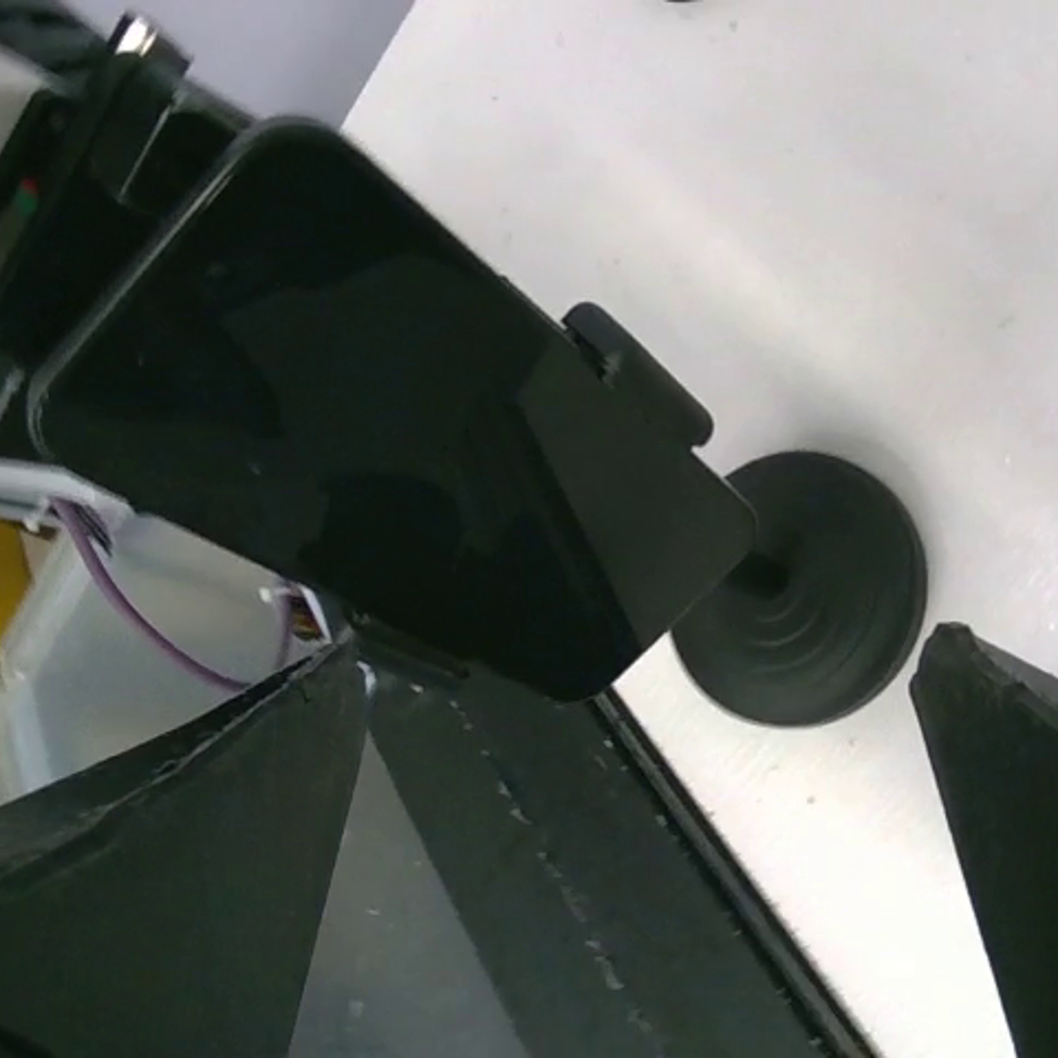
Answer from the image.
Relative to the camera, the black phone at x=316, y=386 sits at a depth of 16 centimeters.
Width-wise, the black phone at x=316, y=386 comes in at 7 centimeters.
